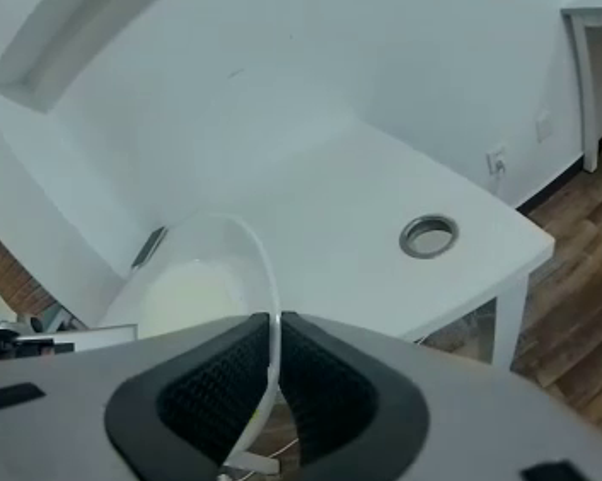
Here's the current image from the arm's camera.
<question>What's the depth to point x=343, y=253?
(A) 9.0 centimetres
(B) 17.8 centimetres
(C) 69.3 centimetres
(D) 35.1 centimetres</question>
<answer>(D)</answer>
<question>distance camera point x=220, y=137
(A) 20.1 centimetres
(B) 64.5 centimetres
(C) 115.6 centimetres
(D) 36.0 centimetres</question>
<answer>(B)</answer>
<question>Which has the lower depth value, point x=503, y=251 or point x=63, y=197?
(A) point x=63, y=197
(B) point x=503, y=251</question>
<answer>(B)</answer>
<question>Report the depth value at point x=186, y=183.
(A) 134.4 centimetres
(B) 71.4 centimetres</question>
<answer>(B)</answer>
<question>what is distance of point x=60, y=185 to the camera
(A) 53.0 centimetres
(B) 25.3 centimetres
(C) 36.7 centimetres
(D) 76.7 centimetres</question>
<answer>(A)</answer>
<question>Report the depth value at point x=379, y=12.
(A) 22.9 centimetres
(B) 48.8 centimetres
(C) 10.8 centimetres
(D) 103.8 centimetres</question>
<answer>(B)</answer>
